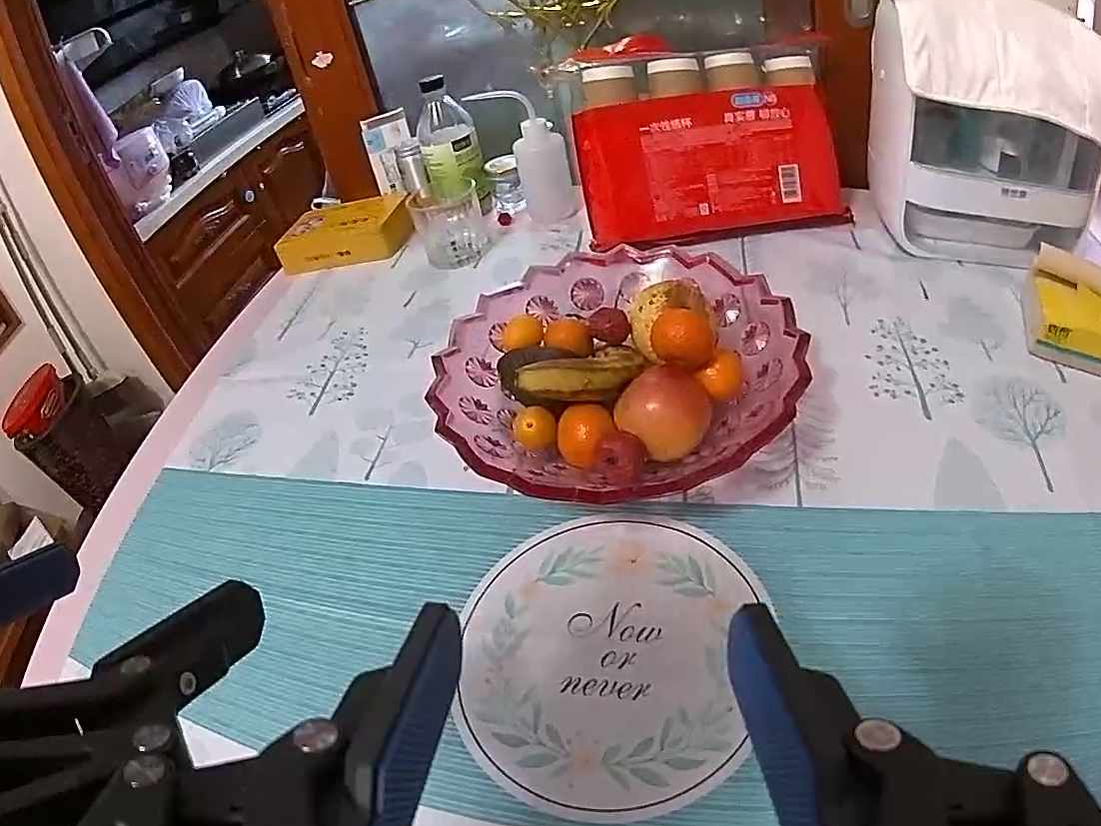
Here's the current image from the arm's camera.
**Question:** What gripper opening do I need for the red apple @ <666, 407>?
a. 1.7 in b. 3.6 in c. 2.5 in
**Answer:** c. 2.5 in

